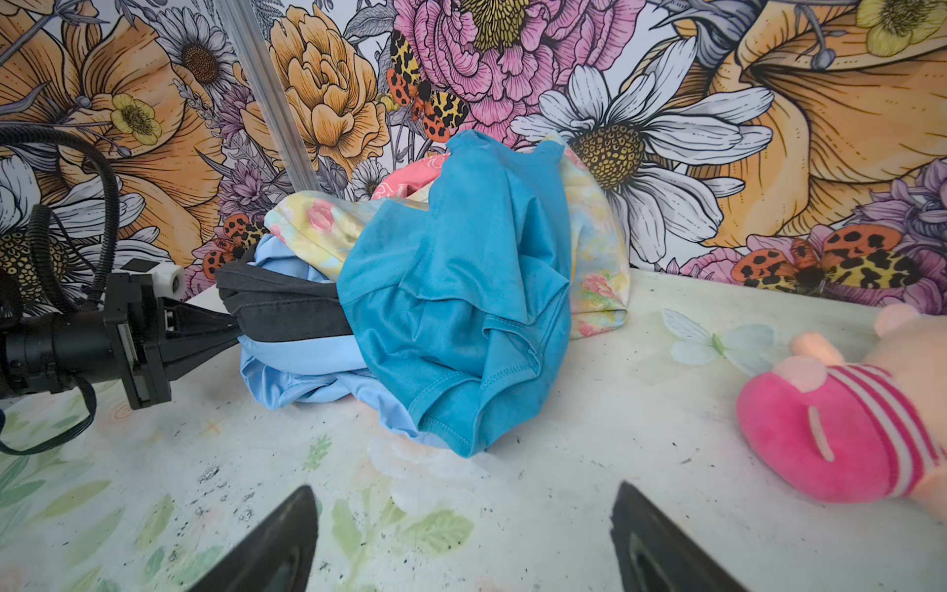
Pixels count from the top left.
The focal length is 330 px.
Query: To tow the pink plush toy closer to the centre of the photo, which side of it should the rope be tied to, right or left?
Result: left
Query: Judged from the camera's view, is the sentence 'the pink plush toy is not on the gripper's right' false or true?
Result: false
